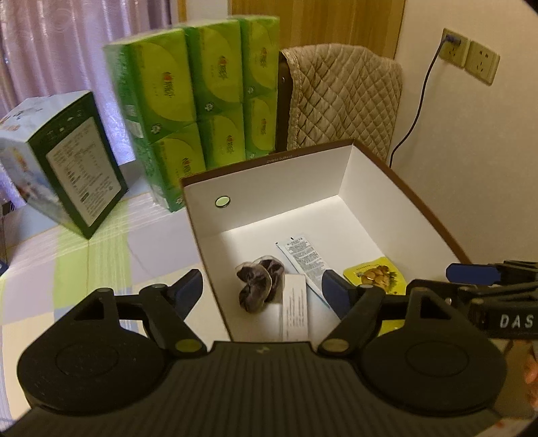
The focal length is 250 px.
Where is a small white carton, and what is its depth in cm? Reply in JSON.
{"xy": [295, 309], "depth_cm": 25.2}
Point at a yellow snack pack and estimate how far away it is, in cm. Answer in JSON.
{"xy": [373, 276], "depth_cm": 29.9}
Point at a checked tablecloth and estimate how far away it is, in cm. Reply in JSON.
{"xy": [84, 269], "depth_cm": 30.8}
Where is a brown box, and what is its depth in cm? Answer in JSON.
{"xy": [286, 188], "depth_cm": 34.9}
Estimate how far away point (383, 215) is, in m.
0.32
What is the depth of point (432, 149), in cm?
59.4
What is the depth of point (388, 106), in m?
0.61
